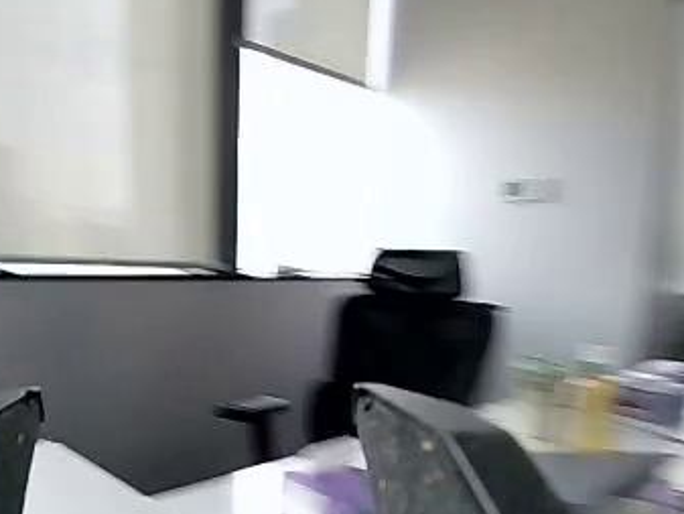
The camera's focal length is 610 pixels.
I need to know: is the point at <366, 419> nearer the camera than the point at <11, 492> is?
No.

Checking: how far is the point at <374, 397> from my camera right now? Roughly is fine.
~96 mm.

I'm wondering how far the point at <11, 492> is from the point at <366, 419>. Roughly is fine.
~56 mm.

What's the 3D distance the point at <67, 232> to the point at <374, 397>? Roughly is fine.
~1733 mm.

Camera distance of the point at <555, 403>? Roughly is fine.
~1199 mm.

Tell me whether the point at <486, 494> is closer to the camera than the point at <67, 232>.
Yes.

